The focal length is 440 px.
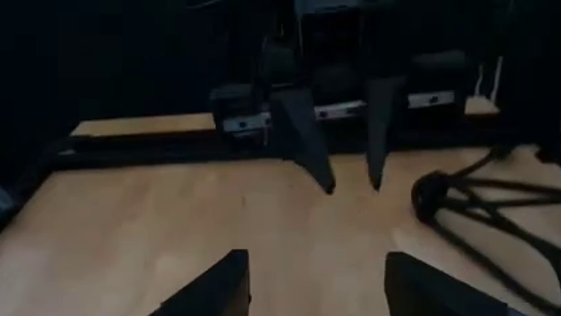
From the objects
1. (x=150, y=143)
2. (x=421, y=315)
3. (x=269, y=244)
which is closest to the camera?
(x=421, y=315)

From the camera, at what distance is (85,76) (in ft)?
3.575

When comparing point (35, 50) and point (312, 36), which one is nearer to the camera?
point (312, 36)

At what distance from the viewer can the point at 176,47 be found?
1028 millimetres

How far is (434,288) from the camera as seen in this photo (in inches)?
3.19

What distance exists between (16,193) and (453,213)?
1.878 feet

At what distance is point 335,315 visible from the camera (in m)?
0.400

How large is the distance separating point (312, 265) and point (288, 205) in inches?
4.64

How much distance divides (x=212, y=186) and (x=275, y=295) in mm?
231

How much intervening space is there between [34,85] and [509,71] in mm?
1091

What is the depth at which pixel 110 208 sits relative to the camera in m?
0.579

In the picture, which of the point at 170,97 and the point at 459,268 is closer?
the point at 459,268

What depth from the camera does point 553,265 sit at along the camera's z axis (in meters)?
0.415

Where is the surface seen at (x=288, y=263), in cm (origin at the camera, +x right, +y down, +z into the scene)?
(0.8, 11.5, 46.6)

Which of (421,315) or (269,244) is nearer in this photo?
(421,315)

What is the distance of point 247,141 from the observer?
0.335 meters

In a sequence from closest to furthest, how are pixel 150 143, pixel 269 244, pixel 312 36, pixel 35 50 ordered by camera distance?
pixel 312 36, pixel 269 244, pixel 150 143, pixel 35 50

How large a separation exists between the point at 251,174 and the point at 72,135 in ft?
1.140

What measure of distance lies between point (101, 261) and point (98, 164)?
0.241 m

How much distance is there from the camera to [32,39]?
1065mm

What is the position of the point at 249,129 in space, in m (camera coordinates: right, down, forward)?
(-0.023, -0.021, 0.327)

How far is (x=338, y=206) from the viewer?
0.554 m

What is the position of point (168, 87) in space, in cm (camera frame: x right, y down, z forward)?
(-27.6, -17.0, 107.3)
